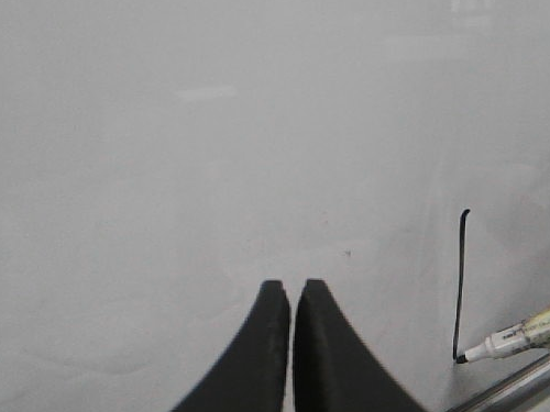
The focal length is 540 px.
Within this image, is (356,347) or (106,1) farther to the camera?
(106,1)

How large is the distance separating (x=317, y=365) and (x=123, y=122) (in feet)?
0.44

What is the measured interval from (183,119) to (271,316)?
122 millimetres

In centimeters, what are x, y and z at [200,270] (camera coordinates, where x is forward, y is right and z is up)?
(22.3, -3.0, -2.6)

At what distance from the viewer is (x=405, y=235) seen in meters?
0.28

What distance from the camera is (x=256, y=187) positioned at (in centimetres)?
22.5

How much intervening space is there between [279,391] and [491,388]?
1.088ft

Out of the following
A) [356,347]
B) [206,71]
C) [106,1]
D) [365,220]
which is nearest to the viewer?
[356,347]

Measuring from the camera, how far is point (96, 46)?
178 millimetres

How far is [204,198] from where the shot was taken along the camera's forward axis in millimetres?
214

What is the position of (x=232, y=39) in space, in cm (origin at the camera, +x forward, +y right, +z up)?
(20.1, -1.6, 6.3)

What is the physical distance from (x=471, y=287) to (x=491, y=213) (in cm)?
4.5

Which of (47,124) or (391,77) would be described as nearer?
(47,124)

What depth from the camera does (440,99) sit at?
0.27 meters

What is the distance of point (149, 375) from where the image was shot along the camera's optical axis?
8.87 inches

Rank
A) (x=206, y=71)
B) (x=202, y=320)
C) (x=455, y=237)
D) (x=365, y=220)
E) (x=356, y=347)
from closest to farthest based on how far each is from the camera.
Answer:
(x=356, y=347)
(x=206, y=71)
(x=202, y=320)
(x=365, y=220)
(x=455, y=237)

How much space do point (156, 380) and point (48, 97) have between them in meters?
0.12

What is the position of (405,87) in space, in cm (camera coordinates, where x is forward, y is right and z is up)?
(25.2, 6.2, 5.6)

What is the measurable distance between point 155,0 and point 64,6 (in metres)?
0.03

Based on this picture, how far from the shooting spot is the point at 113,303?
0.685 ft

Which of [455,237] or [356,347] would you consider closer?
[356,347]

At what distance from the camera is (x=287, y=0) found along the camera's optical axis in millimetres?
208

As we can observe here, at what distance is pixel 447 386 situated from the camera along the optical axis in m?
0.34
